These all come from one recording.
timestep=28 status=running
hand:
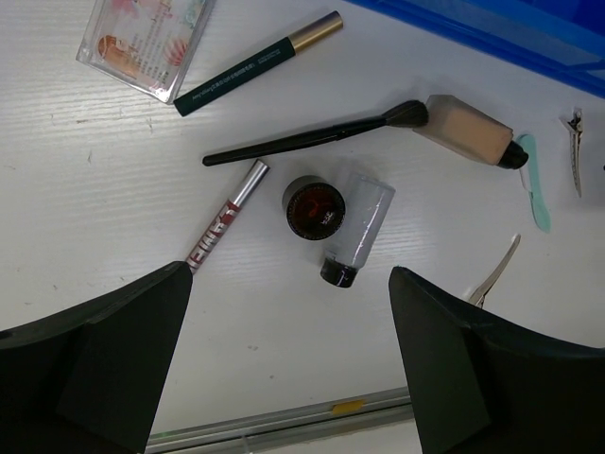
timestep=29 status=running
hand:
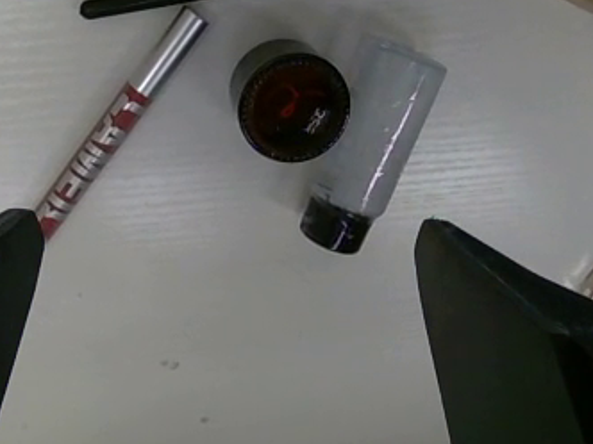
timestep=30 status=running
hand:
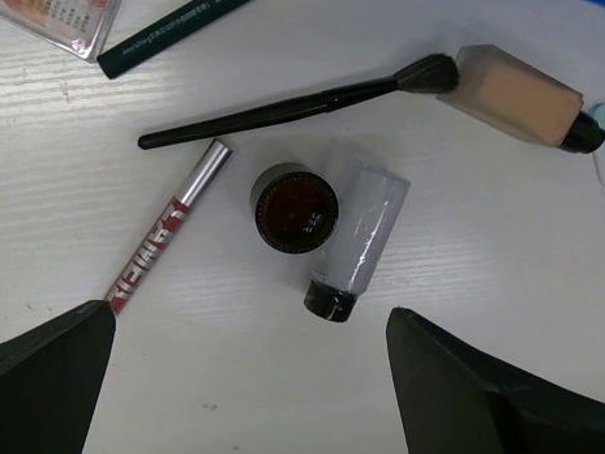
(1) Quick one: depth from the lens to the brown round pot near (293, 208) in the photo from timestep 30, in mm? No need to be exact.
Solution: 274 mm
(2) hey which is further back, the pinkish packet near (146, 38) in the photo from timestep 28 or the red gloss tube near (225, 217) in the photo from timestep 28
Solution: The red gloss tube
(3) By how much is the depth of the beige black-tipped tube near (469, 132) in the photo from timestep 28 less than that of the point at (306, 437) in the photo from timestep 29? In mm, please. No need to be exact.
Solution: 109 mm
